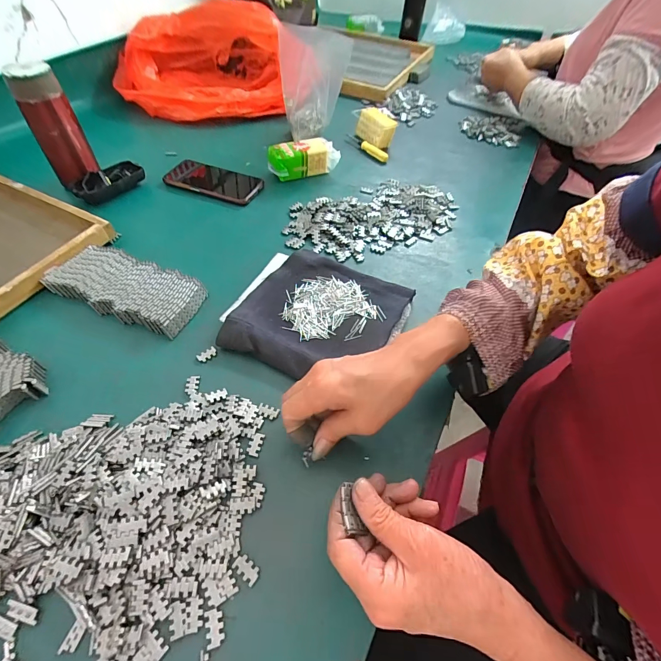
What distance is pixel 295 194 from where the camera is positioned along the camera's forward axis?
0.58 meters

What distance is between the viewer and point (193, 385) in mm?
359

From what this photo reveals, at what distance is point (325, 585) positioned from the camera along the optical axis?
265 mm

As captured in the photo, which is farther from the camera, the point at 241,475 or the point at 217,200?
the point at 217,200

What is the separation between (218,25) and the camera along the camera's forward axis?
0.75 meters

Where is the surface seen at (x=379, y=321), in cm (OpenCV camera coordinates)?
(5.9, -1.0, 41.6)

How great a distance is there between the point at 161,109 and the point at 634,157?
987mm

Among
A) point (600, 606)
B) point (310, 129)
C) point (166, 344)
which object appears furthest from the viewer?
point (310, 129)

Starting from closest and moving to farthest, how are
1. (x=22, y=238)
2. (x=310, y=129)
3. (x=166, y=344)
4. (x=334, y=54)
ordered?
(x=166, y=344) < (x=22, y=238) < (x=310, y=129) < (x=334, y=54)

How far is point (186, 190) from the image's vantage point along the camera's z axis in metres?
0.57

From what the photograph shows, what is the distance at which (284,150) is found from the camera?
0.58m

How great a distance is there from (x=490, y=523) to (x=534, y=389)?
17.9 cm

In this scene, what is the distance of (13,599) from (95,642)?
0.233ft

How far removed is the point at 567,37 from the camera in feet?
2.79

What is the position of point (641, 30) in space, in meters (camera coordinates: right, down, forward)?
(0.486, -0.468, 0.556)

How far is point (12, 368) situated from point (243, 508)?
0.907ft

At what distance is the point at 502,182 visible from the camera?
2.059 ft

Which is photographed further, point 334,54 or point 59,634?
point 334,54

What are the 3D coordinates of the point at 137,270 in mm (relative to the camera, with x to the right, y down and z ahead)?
(-247, -76, 434)

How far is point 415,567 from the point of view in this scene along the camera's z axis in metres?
0.22

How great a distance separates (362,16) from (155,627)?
1322mm

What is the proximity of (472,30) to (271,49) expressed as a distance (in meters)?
0.63

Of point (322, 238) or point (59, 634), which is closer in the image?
point (59, 634)
